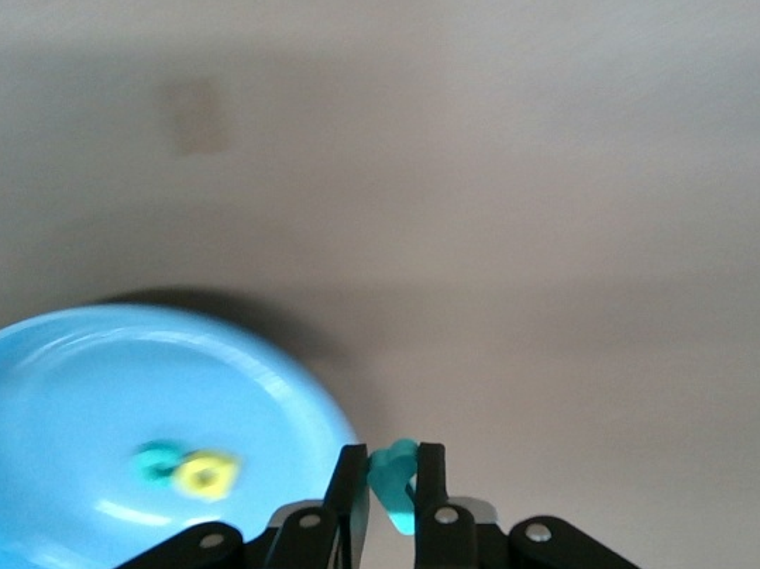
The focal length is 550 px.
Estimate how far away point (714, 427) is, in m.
0.297
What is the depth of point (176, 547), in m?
0.106
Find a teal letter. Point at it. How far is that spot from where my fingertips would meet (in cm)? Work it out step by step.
Where the fingertips would meet: at (393, 477), depth ≈ 16.4 cm
Teal letter: at (392, 486), depth ≈ 14.6 cm
Forward = object depth - fingertip depth = 14.6 - 16.4 = -1.8 cm
Right of the fingertips ≈ 0.1 cm
Down from the fingertips ≈ -0.5 cm
Straight-line distance = sqrt(forward^2 + right^2 + down^2) = sqrt((-1.8)^2 + 0.1^2 + (-0.5)^2) = 1.9 cm
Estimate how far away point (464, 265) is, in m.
0.252
